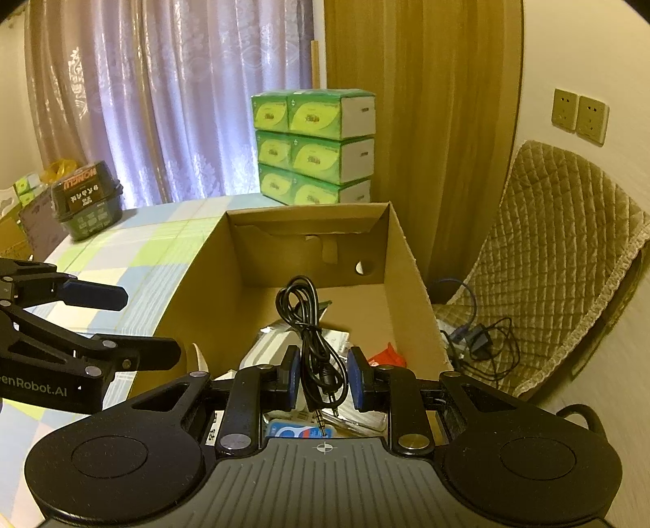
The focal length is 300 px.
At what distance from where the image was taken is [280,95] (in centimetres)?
49.6

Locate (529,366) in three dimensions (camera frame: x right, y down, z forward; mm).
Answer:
(436, 181, 520)

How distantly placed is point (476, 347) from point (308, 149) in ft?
1.855

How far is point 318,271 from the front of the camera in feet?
1.370

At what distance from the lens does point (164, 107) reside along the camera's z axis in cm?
120.0

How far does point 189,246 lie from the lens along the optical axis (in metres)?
0.545

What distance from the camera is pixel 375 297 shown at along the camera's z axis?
1.358 feet

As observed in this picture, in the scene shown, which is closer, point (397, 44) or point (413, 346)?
point (413, 346)

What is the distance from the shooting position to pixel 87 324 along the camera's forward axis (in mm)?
390

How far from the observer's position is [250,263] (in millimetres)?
412

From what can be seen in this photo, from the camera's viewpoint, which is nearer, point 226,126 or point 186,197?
point 226,126

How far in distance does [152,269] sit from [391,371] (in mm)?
525

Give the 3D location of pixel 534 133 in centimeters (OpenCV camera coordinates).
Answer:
(51.2, -36.0, 54.6)

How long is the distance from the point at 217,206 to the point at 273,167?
0.167 meters

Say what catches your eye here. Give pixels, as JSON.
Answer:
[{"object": "coiled black audio cable", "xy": [311, 325]}]

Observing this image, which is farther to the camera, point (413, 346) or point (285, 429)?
point (413, 346)

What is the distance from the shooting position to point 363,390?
0.095 meters

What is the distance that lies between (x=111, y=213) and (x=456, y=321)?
0.956m
